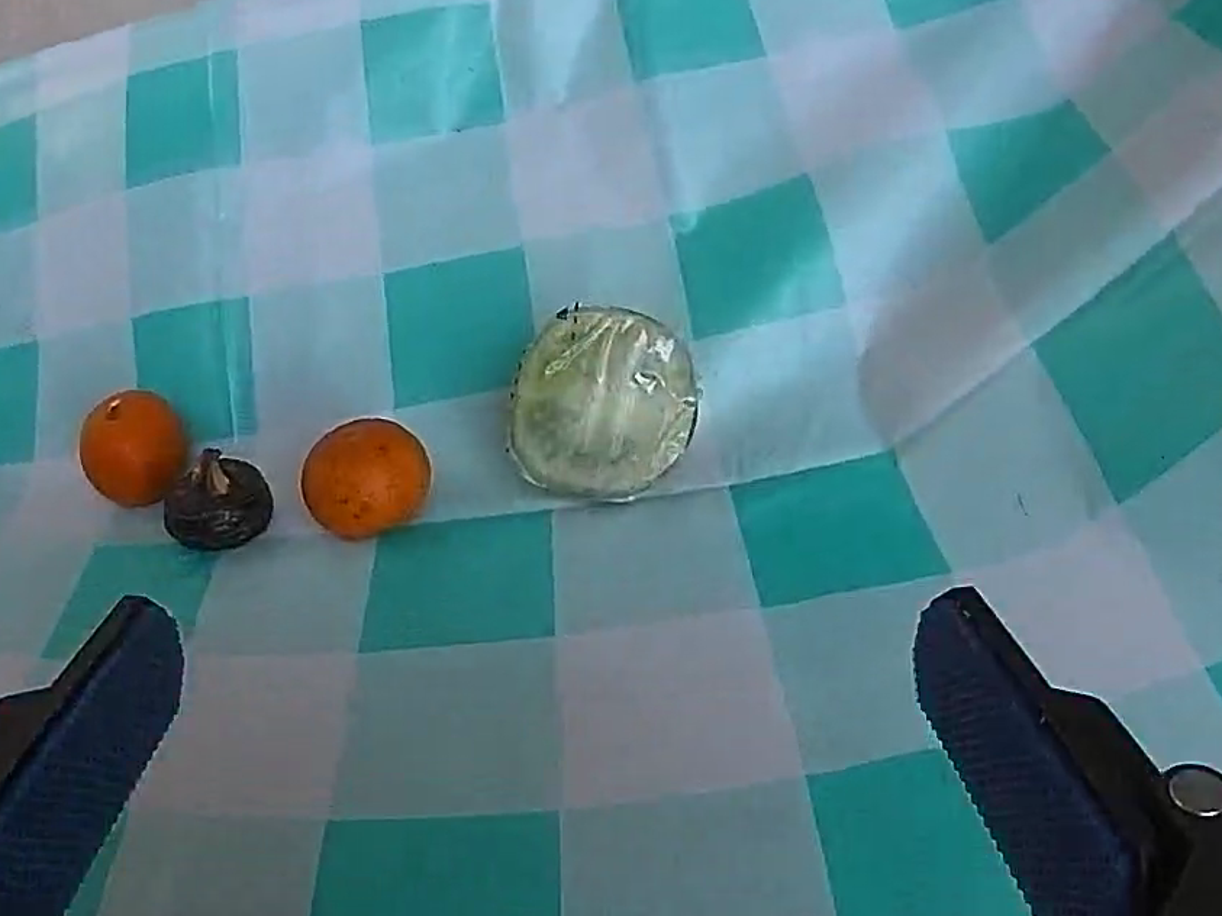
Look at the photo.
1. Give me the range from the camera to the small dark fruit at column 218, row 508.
28.1 centimeters
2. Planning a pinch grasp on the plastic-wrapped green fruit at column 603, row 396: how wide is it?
5.9 centimeters
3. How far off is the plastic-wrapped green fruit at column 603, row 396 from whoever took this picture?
27.6 centimeters
